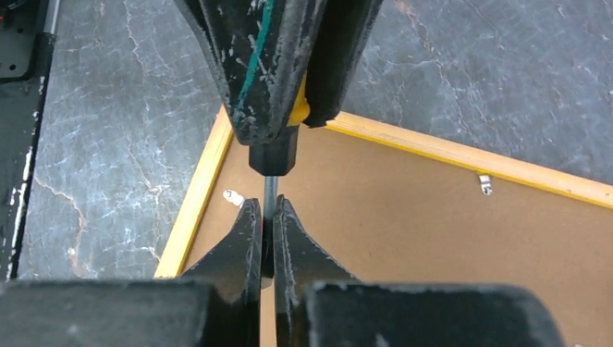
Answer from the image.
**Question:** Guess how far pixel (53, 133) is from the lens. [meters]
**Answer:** roughly 0.335 m

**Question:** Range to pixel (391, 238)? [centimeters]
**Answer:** roughly 31.0 cm

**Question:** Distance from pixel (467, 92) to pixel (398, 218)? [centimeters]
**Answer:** roughly 13.1 cm

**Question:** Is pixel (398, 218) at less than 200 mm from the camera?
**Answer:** no

